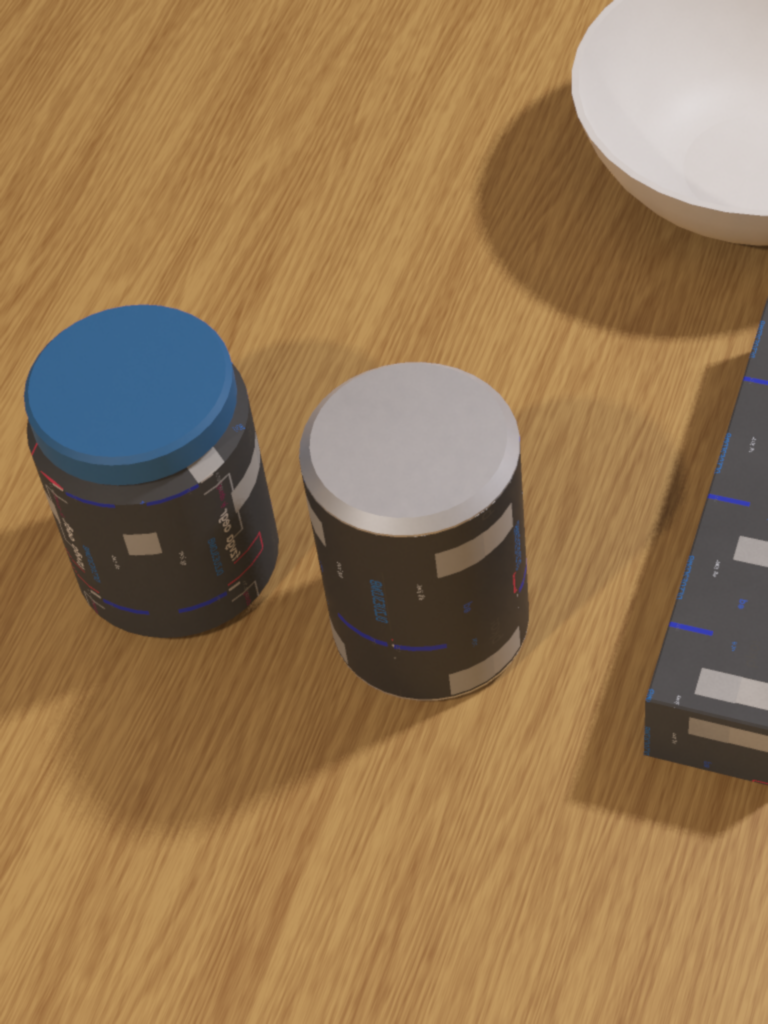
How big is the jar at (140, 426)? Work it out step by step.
Real size ≈ 12.5 cm
Edges: (100, 312), (212, 627)
Size in pixels = √((212 - 100)² + (627 - 312)²) = 334 px
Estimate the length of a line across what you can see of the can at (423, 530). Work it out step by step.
Real size ≈ 7.2 cm
Edges: (316, 548), (523, 514)
Size in pixels = √((523 - 316)² + (548 - 514)²) = 210 px
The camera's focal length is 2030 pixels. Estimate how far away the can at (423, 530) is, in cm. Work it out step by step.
Depth = focal length · real size / size in pixels = 2030 · 7.2 / 210 = 69.6 cm
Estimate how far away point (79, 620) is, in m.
0.777
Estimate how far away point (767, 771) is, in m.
0.701
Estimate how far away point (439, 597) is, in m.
0.685
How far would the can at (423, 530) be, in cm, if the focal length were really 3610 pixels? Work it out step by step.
Depth = focal length · real size / size in pixels = 3610 · 7.2 / 210 = 123.8 cm
